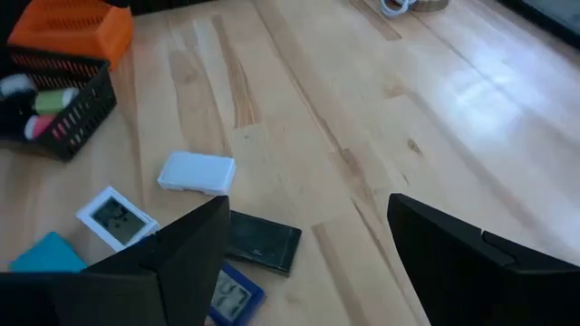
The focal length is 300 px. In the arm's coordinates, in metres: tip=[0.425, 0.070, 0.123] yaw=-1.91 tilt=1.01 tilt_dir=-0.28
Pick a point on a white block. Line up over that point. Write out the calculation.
White block: at (198, 171)
Going straight down, the gripper lands at: (320, 295)
Error right in the picture ≈ -0.103 m
Error up in the picture ≈ 0.100 m
Picture right, in the arm's axes = (cos(yaw), sin(yaw)) = (cos(-1.91), sin(-1.91)) = (-0.333, -0.943)
Picture up, in the arm's axes = (-sin(yaw), cos(yaw)) = (0.943, -0.333)
Move = error right × picture right + error up × picture up = -0.103 × (-0.333, -0.943) + 0.100 × (0.943, -0.333) = (0.129, 0.064) m
Target = tip + move = (0.425, 0.070) + (0.129, 0.064) = (0.554, 0.134) m
Length of the move = √(0.129² + 0.064²) = 0.144 m
Lined up already (within 0.02 m)? 0.144 ≥ 0.02, so no
